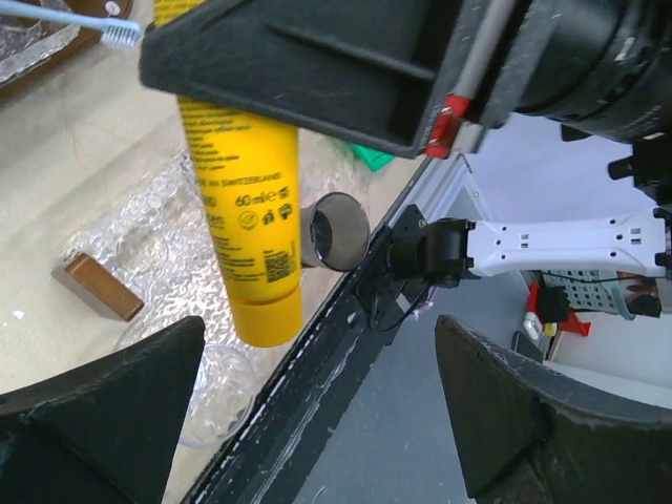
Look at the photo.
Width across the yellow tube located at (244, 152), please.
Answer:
3.1 cm.
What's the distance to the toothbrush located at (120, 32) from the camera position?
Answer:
25.2 cm.
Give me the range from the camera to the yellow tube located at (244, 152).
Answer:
12.5 cm.
